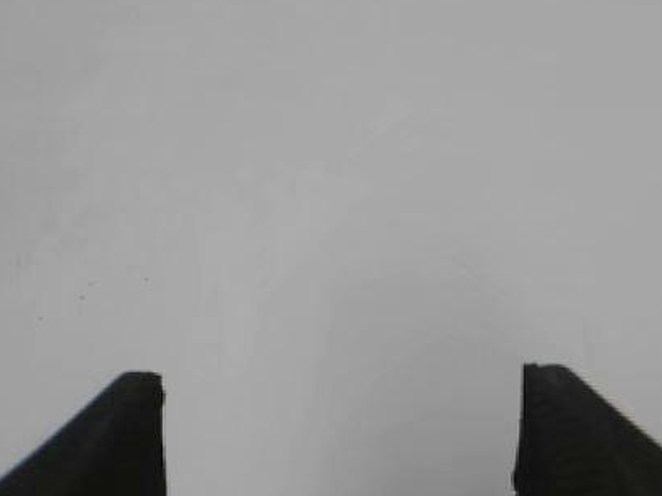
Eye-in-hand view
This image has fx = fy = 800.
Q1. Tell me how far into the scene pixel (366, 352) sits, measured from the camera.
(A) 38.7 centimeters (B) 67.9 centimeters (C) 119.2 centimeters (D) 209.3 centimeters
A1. (A)

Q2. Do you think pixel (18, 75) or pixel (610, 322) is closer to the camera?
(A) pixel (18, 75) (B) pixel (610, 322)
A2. (B)

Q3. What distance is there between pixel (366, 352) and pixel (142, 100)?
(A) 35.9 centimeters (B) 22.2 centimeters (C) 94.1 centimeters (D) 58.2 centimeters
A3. (B)

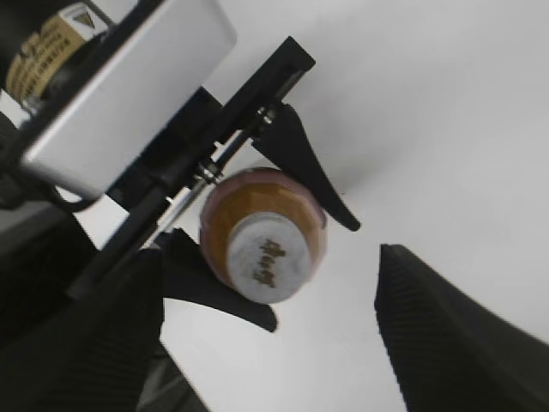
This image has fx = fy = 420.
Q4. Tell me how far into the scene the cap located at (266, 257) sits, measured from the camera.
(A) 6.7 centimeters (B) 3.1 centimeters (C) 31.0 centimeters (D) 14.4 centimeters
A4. (D)

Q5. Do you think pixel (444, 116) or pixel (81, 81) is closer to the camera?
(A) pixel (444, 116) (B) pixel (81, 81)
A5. (B)

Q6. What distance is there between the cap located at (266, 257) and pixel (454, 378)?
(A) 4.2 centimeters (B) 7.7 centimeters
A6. (B)

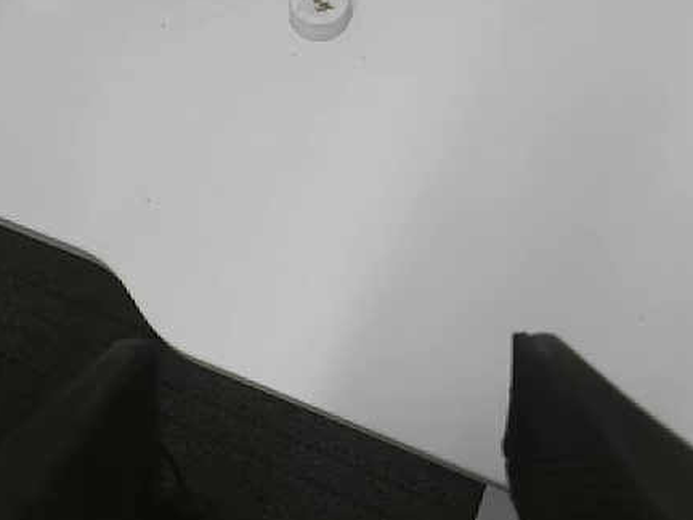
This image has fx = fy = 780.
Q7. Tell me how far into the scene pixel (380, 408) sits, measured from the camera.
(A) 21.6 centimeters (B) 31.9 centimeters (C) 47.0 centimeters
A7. (B)

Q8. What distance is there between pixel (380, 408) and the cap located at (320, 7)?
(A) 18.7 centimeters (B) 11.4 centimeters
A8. (A)

